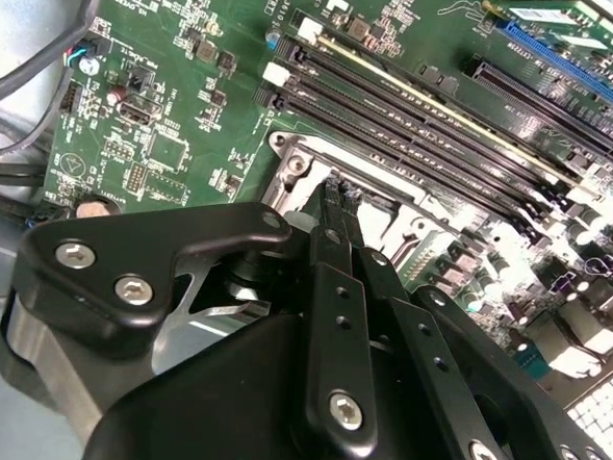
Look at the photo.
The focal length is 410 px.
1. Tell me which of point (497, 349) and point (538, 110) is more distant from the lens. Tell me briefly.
Point (538, 110), by depth.
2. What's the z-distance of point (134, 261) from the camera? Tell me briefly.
79 mm or so.
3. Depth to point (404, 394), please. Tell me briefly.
Maybe 84 mm.
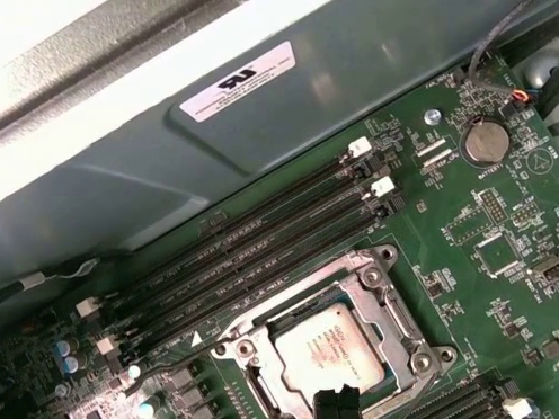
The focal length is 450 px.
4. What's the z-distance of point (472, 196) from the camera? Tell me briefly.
208 mm or so.
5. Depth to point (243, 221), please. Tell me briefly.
Maybe 219 mm.
